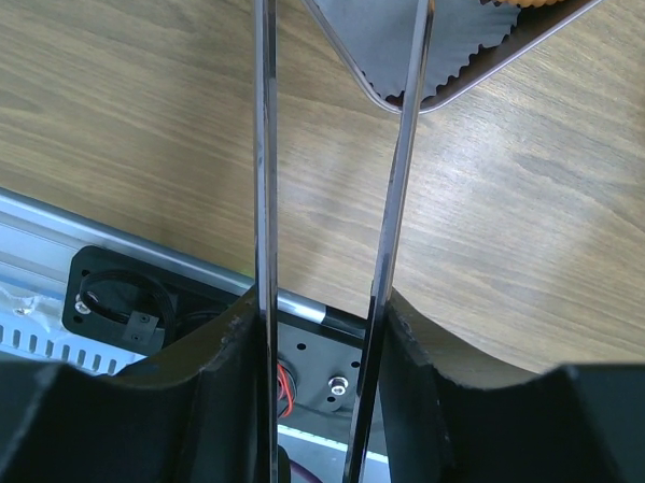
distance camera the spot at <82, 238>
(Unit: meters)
The spot at <82, 238> sits about 0.252 meters away.

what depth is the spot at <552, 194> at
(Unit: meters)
Estimated at 0.232 meters.

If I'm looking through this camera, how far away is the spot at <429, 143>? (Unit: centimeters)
I'd estimate 21.9 centimeters.

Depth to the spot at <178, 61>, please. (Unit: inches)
The depth is 7.9 inches.

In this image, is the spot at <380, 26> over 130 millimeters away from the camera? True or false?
True.

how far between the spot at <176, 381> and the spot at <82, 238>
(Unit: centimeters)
Roughly 22.5 centimeters.

